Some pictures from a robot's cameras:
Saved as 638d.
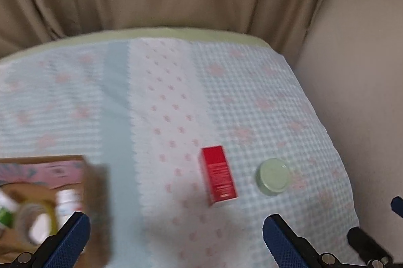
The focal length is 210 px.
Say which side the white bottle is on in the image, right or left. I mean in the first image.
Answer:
left
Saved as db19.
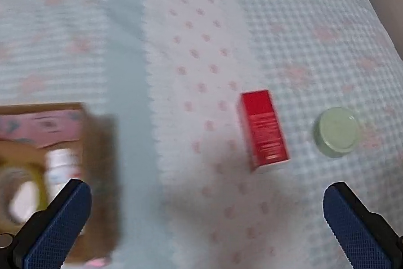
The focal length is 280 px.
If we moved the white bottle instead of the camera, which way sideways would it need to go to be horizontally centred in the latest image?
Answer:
right
